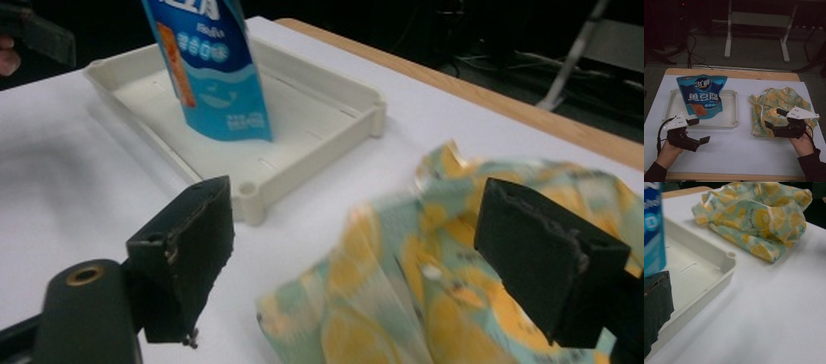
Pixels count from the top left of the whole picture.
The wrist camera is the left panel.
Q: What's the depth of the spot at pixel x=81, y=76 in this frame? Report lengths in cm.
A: 46.0 cm
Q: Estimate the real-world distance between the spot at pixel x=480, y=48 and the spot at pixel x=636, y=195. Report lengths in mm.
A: 1890 mm
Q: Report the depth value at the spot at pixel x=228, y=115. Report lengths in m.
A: 0.322 m
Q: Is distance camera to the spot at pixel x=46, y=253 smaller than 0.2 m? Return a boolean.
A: false
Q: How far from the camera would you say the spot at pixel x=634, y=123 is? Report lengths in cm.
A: 143.3 cm
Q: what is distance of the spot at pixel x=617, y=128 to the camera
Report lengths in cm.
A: 141.3 cm
